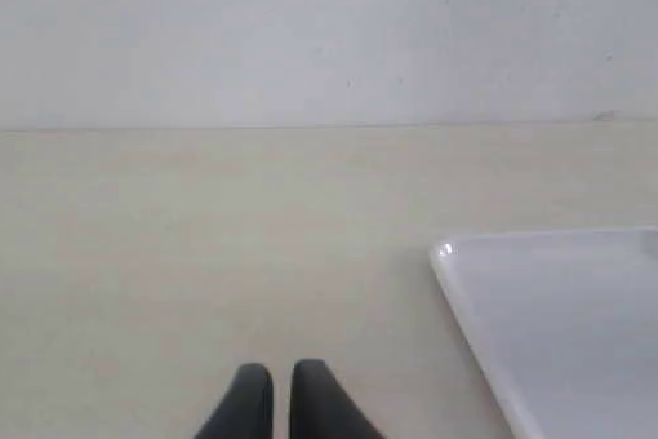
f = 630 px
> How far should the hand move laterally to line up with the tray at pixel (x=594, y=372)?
My estimate is 0.179 meters right.
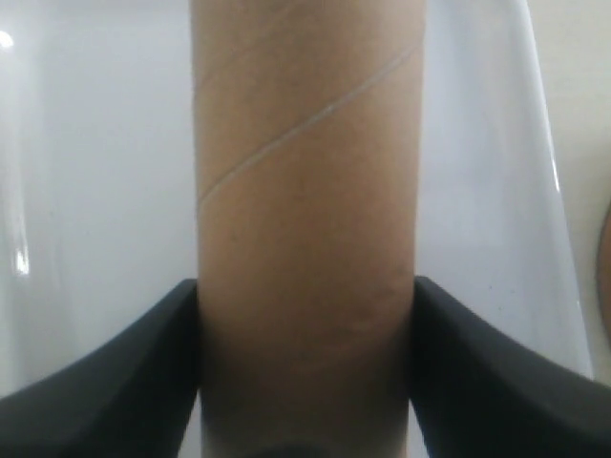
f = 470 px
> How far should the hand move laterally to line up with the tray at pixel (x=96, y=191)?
My estimate is 0.071 meters left.
